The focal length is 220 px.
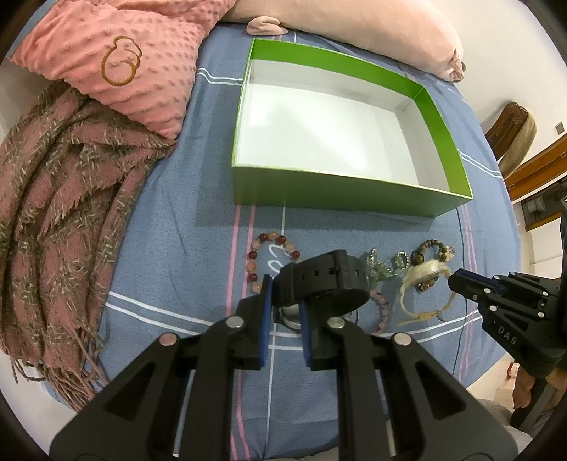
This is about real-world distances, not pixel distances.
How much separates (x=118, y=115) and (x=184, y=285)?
198mm

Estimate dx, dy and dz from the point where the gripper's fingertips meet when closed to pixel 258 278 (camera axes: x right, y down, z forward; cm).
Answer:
(-2.3, 1.4, 6.7)

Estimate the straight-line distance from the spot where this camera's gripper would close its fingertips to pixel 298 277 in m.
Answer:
0.03

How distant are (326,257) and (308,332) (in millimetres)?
39

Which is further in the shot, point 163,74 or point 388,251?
point 388,251

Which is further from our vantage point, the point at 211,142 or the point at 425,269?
the point at 211,142

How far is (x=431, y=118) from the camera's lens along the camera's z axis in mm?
248

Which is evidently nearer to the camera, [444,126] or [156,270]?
[156,270]

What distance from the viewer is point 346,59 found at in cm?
22.6

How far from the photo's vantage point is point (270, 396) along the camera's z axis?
0.17 meters

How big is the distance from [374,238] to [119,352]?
0.999 feet

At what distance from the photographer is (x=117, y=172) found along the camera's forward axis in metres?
0.17

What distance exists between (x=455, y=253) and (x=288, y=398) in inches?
11.75

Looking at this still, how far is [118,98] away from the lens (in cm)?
13.3

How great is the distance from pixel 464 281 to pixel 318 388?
0.18m

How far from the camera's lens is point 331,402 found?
0.560ft

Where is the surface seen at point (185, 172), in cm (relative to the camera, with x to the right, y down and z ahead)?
(-10.4, -5.7, 21.1)

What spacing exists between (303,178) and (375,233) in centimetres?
12.2

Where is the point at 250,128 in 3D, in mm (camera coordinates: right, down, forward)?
(-40, -116, 240)

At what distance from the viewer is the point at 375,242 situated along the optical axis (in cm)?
23.0

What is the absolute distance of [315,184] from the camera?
17.4cm

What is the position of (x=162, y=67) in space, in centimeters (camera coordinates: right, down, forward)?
(-12.7, -16.6, 15.7)

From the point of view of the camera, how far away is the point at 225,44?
0.29 m

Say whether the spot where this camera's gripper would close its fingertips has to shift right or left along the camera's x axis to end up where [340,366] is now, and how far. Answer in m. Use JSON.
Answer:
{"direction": "right", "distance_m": 0.019}

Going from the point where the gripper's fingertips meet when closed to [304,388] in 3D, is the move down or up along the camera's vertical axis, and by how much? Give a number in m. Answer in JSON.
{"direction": "down", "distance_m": 0.126}
